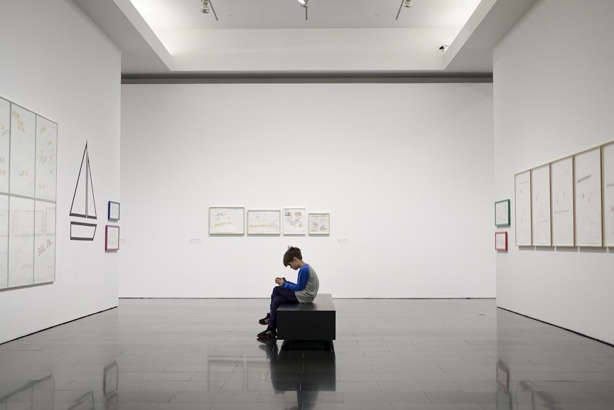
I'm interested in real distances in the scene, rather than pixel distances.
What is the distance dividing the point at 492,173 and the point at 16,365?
40.8 ft

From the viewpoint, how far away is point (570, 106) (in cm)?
948

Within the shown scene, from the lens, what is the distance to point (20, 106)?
8.53m

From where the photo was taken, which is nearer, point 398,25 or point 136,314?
point 136,314

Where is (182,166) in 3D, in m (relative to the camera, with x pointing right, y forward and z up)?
(-3.25, 15.30, 1.01)

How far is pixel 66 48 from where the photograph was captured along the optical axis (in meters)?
10.2

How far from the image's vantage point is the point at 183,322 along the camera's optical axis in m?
10.0

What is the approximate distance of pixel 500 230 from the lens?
12890mm

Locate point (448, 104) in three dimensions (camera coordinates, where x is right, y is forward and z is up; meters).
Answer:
(3.72, 15.51, 2.67)

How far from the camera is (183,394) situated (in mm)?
5122

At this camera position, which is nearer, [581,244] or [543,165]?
[581,244]

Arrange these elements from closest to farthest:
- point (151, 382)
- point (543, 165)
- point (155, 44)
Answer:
point (151, 382)
point (543, 165)
point (155, 44)

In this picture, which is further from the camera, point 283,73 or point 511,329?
point 283,73

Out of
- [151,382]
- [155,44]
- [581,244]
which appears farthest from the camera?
[155,44]

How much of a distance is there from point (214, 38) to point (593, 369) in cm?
1191

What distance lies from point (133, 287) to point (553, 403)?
39.6ft

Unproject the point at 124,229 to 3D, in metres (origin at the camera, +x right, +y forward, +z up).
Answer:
(-4.77, 15.20, -0.65)

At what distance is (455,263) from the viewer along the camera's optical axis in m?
15.1

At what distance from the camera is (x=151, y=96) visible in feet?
50.7

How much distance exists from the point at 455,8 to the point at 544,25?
3.67 m

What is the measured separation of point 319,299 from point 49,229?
4475mm

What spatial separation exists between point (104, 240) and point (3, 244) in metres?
3.85

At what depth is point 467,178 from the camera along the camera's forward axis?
15.4m
